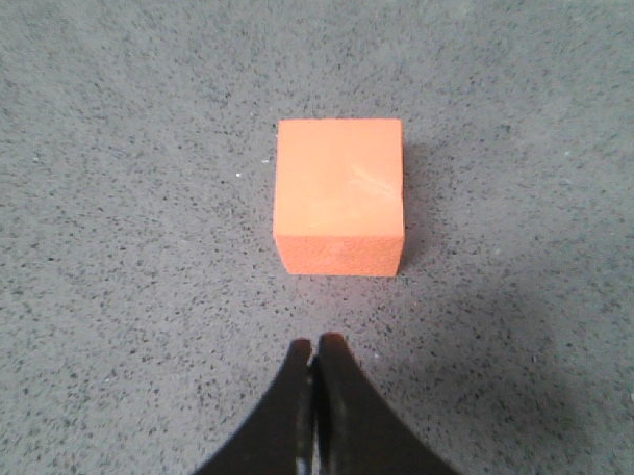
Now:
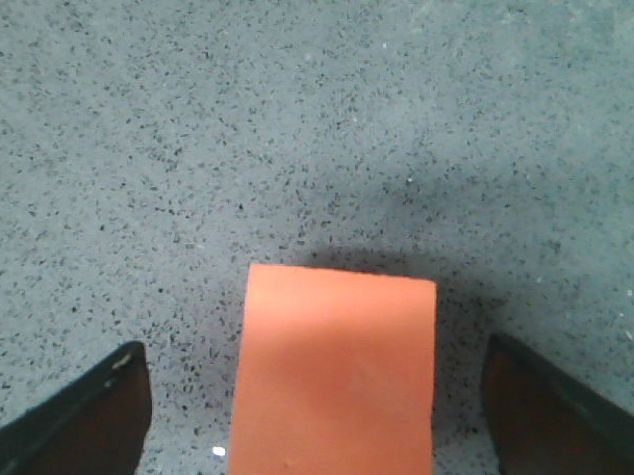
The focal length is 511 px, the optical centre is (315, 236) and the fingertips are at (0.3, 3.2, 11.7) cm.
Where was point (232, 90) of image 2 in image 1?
[262, 53]
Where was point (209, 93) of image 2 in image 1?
[246, 56]
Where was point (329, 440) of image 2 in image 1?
[336, 211]
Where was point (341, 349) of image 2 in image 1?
[341, 162]
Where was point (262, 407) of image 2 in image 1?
[293, 197]
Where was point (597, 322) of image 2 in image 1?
[542, 175]
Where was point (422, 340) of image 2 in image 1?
[393, 152]
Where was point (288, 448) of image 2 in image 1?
[311, 218]
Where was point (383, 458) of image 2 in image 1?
[371, 218]
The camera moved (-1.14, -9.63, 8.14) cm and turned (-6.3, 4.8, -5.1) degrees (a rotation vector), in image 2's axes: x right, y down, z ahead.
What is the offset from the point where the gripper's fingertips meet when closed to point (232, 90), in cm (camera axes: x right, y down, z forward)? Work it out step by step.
Same point in image 1: (262, 53)
Lens distortion: small
Without the rotation = (262, 53) rotated by (6.3, -4.8, 5.1) degrees = (235, -22)
Parallax in y = -22 - 90 = -112 px
Pixels from centre = -22 - 236 = -258 px
Depth = (focal length · move down - pixels from centre · move ahead) / parallax = (511 · (-9.63) - (-258) · 8.14) / (-112) = (-4920.93 - (-2100.12)) / (-112) = -2820.81 / (-112) = 25.2 cm
Right of the camera = (x - centre x) · depth / focal length = (232 - 315) · 25.2 / 511 = -4.1 cm
Down from the camera = (y - centre y) · depth / focal length = (90 - 236) · 25.2 / 511 = -7.2 cm
Offset = (right, down, depth) - fingertips = (-4.1, -7.2, 25.2) - (0.3, 3.2, 11.7) = (-4.4, -10.4, 13.5) cm
Between the fingers? no
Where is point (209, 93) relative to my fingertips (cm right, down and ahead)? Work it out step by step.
Same point in image 1: (246, 56)
Lens distortion: small
Without the rotation = (246, 56) rotated by (6.3, -4.8, 5.1) degrees = (217, -21)
Parallax in y = -21 - 93 = -114 px
Pixels from centre = -21 - 236 = -257 px
Depth = (focal length · move down - pixels from centre · move ahead) / parallax = (511 · (-9.63) - (-257) · 8.14) / (-114) = (-4920.93 - (-2091.98)) / (-114) = -2828.95 / (-114) = 24.8 cm
Right of the camera = (x - centre x) · depth / focal length = (209 - 315) · 24.8 / 511 = -5.1 cm
Down from the camera = (y - centre y) · depth / focal length = (93 - 236) · 24.8 / 511 = -6.9 cm
Offset = (right, down, depth) - fingertips = (-5.1, -6.9, 24.8) - (0.3, 3.2, 11.7) = (-5.4, -10.1, 13.1) cm
Between the fingers? no
